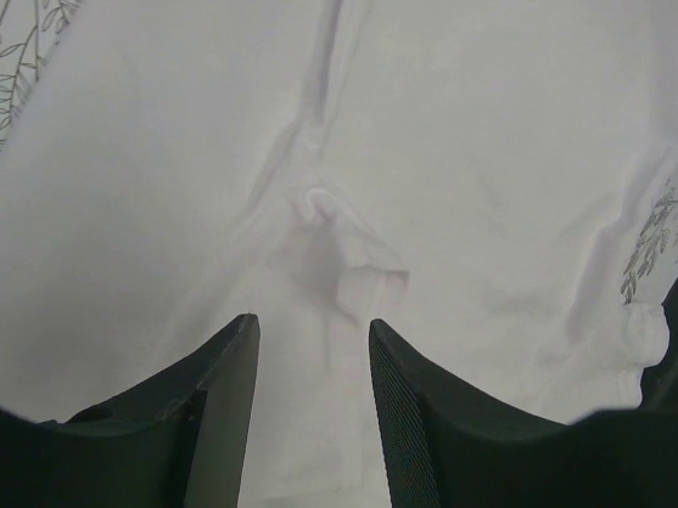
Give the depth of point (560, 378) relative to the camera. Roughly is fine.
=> 0.32 m
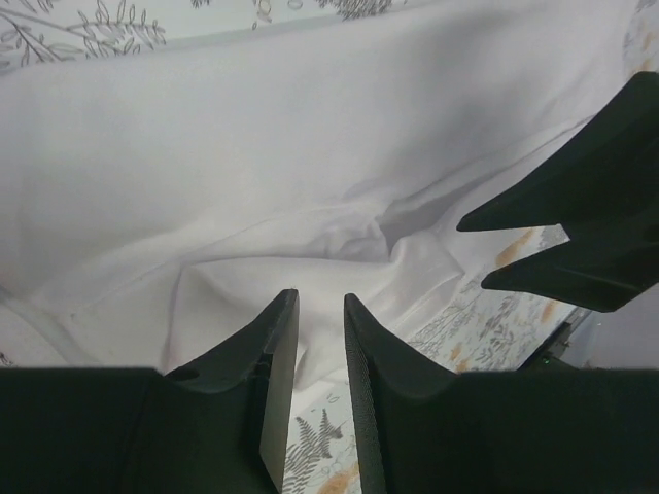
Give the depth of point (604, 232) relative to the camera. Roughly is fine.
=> 0.20 m
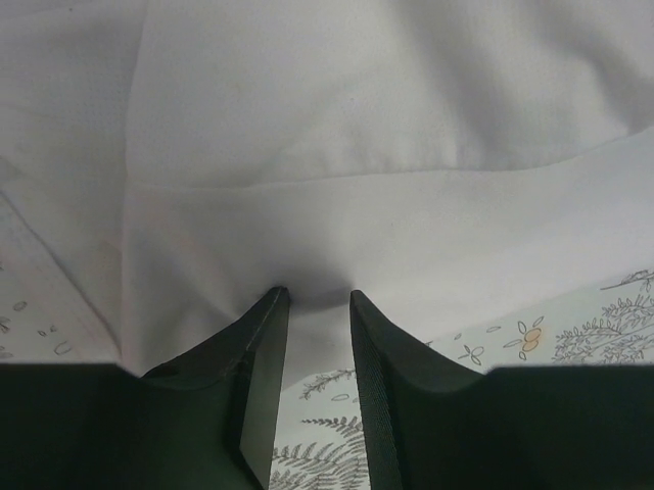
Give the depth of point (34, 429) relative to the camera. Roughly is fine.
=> 0.03 m
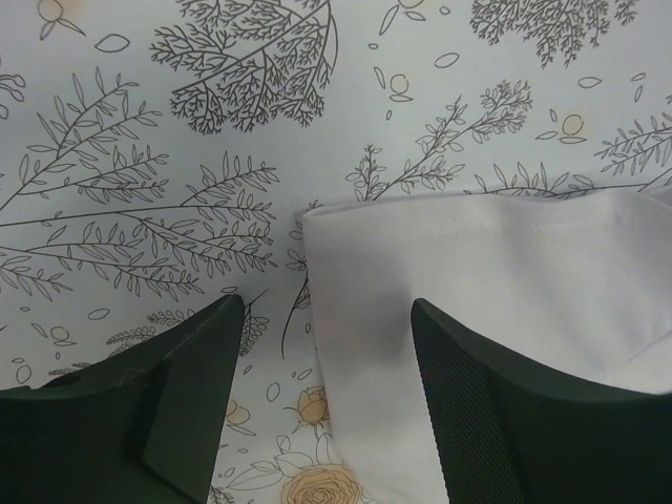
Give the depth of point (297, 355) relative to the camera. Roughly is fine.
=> 0.16 m
